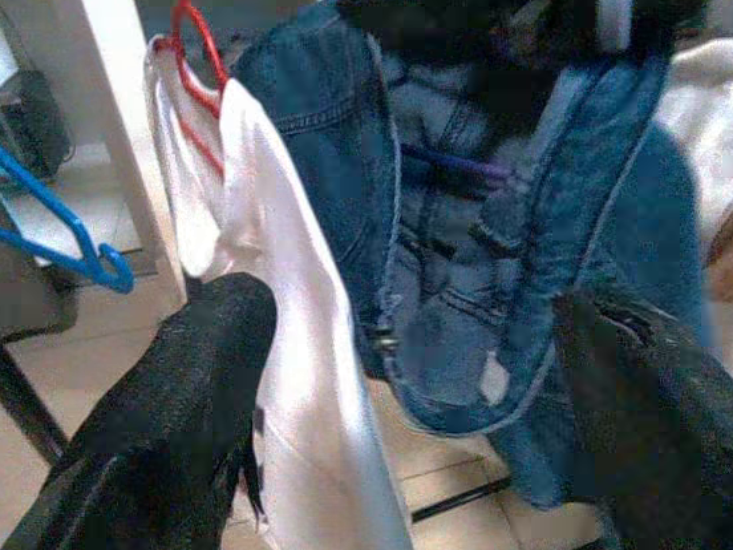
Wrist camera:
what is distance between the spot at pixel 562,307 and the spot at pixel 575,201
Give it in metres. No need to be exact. 0.12m
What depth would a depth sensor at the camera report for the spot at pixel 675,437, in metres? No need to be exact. 0.07m
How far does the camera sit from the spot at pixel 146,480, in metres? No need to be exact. 0.06m
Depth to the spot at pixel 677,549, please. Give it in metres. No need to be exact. 0.07m
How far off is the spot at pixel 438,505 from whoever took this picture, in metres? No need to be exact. 0.89m
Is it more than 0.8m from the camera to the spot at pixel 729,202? No
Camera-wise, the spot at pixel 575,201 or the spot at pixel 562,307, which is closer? The spot at pixel 562,307
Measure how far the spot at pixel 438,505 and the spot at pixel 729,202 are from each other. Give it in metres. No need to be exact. 0.68m
